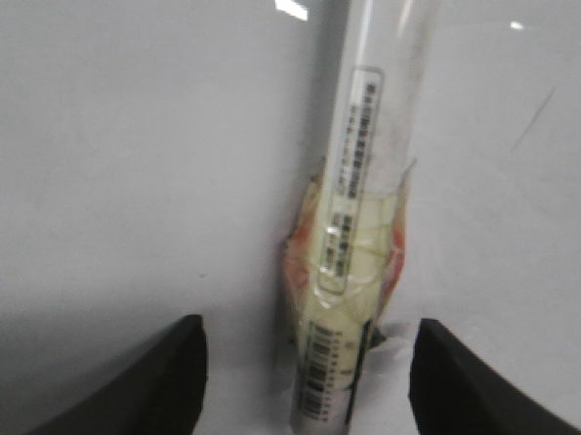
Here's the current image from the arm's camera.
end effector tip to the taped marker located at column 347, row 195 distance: 4.7 cm
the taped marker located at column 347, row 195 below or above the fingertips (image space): above
